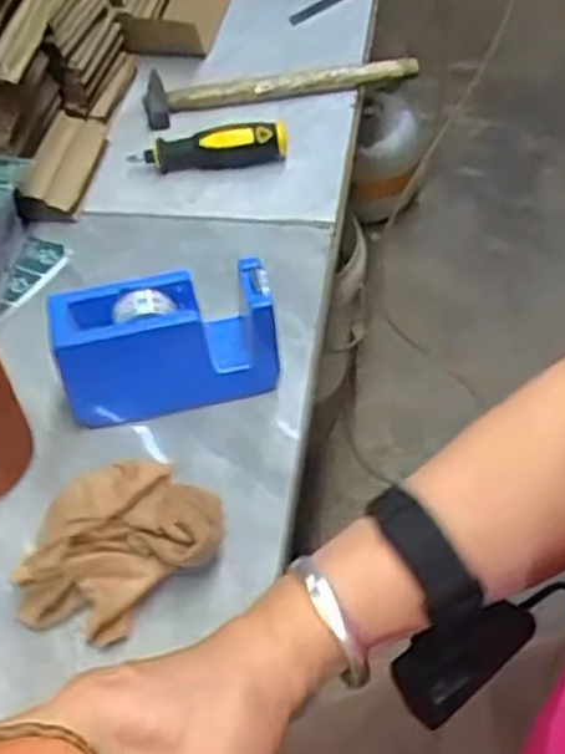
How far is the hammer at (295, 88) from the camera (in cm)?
77.1
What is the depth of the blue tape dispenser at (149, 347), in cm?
51.9
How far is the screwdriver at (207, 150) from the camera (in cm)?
68.7
